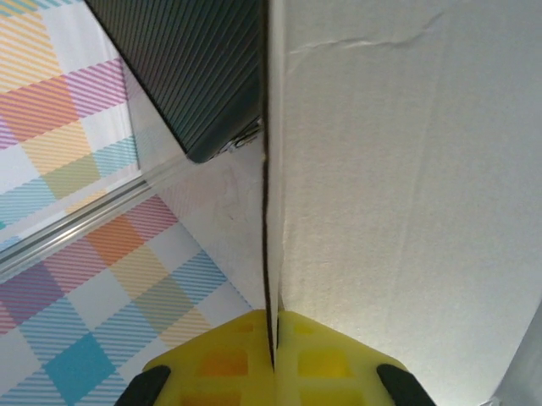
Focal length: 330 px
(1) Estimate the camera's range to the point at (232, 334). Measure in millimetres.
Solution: 76 millimetres.
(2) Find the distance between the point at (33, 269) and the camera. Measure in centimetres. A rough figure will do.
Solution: Somewhere near 64 centimetres.
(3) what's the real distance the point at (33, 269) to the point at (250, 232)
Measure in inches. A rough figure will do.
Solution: roughly 19 inches
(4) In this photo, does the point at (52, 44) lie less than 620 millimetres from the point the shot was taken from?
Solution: yes
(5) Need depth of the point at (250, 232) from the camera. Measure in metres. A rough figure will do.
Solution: The depth is 0.45 metres.
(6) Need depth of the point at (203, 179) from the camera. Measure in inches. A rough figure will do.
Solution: Estimated at 19 inches.
